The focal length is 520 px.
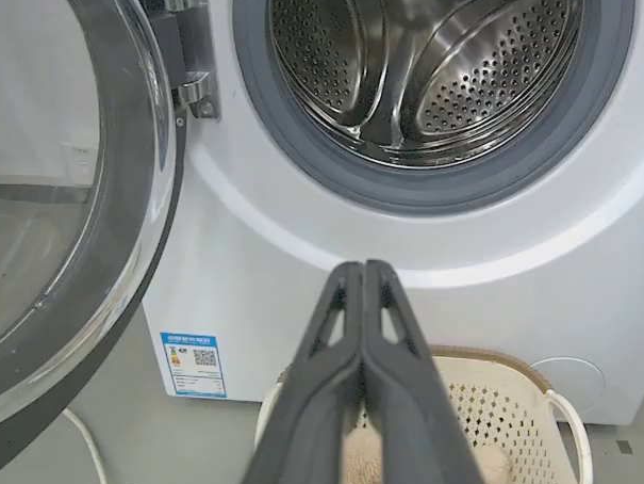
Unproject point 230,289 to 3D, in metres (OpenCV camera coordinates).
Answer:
(-0.101, 0.053, 0.596)

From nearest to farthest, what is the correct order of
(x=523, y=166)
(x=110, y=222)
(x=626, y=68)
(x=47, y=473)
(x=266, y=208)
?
(x=110, y=222) → (x=626, y=68) → (x=523, y=166) → (x=266, y=208) → (x=47, y=473)

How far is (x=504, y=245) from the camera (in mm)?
531

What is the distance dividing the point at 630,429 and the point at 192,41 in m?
0.712

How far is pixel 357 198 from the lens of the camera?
53.7 centimetres

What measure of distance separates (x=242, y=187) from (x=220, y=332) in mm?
188

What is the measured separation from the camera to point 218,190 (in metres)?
0.536

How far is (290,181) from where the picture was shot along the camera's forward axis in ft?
1.759

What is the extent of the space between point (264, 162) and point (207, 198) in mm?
68

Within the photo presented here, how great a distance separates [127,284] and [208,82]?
0.732ft

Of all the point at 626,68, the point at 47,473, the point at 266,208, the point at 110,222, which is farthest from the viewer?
the point at 47,473

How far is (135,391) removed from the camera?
76.2cm

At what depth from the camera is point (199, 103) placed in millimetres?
501

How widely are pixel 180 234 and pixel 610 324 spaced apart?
0.475m

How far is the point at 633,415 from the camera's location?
619 millimetres

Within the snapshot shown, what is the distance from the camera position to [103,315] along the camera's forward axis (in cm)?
33.6

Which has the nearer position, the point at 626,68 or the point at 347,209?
the point at 626,68

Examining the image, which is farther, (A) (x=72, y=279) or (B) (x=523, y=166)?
(B) (x=523, y=166)

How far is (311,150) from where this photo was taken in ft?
1.697

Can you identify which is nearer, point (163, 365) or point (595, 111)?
point (595, 111)

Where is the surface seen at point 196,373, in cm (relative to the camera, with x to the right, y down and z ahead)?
(-15.8, 16.6, 67.8)

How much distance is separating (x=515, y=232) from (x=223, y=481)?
17.47 inches

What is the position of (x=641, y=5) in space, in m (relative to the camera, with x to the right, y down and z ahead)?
(0.261, -0.195, 0.401)
